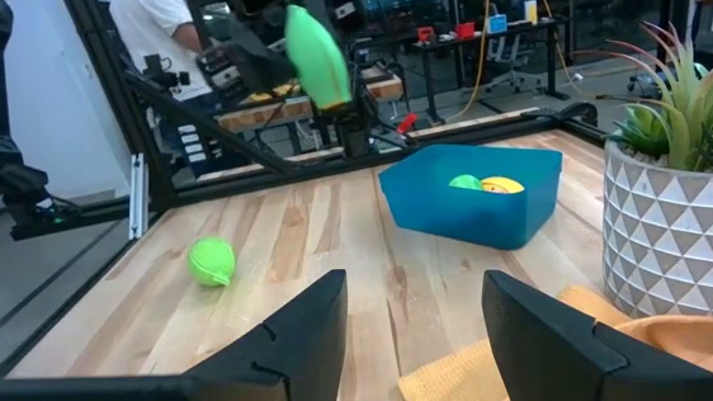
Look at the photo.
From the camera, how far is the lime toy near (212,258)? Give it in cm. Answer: 45.8 centimeters
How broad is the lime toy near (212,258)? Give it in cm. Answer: 4.8 centimeters
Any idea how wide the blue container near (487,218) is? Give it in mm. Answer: 194 millimeters
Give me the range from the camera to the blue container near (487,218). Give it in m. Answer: 0.415 meters
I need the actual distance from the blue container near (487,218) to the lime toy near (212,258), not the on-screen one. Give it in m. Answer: 0.301 meters
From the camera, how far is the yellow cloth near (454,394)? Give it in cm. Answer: 26.8 centimeters
